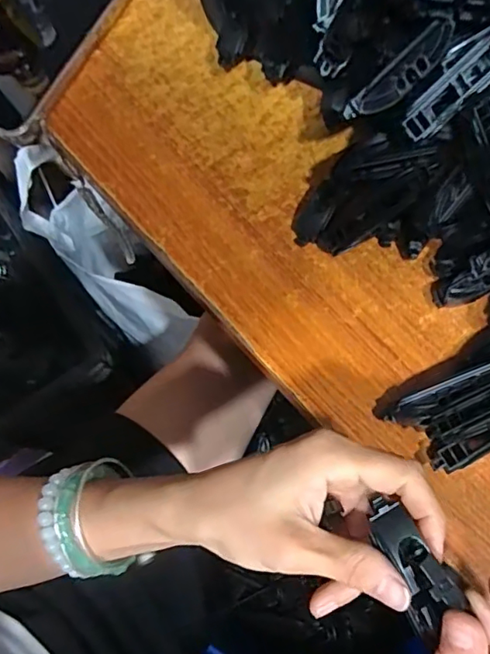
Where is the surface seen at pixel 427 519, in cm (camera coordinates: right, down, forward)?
(7.6, 8.0, 20.6)

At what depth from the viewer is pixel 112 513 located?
0.871 ft

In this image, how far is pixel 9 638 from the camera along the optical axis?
1.127 ft

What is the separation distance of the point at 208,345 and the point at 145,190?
0.593 ft

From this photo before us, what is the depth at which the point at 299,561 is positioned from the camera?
0.207m

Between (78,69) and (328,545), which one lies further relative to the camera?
(78,69)

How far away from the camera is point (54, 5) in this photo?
699 mm

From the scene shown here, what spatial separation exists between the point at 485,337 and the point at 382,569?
0.171 m

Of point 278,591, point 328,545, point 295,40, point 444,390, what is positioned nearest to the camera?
point 328,545

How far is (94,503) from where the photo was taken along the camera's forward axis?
27.3cm

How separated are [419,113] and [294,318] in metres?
0.135

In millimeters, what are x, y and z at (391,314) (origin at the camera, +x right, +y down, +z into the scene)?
(94, -6, 337)

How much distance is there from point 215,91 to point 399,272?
19.1 cm

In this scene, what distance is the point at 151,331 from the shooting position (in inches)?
30.70

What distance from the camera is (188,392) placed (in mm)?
517

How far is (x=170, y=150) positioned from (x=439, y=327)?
0.222 meters

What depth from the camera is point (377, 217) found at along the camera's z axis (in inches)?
13.31

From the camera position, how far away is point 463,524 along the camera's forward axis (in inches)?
10.96

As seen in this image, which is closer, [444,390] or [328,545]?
[328,545]

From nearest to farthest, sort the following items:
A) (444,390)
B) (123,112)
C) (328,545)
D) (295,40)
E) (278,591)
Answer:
(328,545) < (444,390) < (295,40) < (123,112) < (278,591)

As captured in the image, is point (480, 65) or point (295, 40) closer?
point (480, 65)

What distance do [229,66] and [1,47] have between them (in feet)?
0.970

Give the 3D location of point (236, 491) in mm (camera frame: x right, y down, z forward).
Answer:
(-3, 71, 225)
